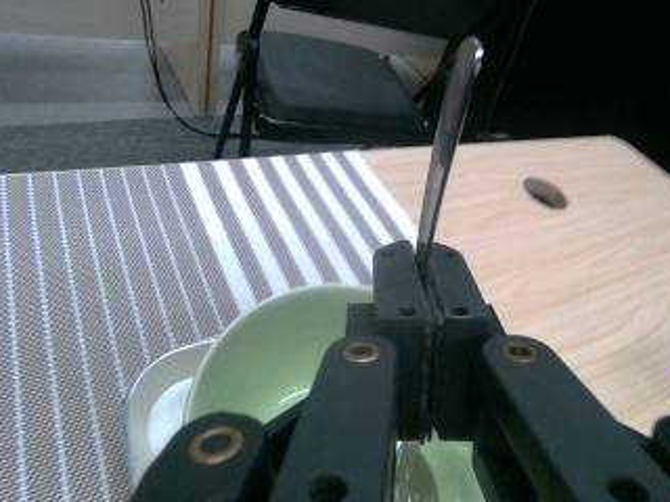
Compute the norm of the vector from the green bowl @ 273,346 to the spot at 260,291. -> 8.2 cm
Which would the camera see as farther away: the green bowl @ 273,346 or the spot at 227,34? -> the spot at 227,34
Which is nearer to the camera, would you say: the spot at 99,126 or the spot at 658,126? -> the spot at 658,126
how far away is the spot at 618,415 from the camera in this shot -> 26.9 cm
Under 10 cm from the camera, the spot at 42,293? -> no
How far is the spot at 618,415 from the spot at 658,126? -> 113.8 cm
Judging from the image, how far is the spot at 42,293 from the spot at 99,126? -> 121.0 cm
What distance separates the spot at 260,291 from the camera? -> 27.1 cm
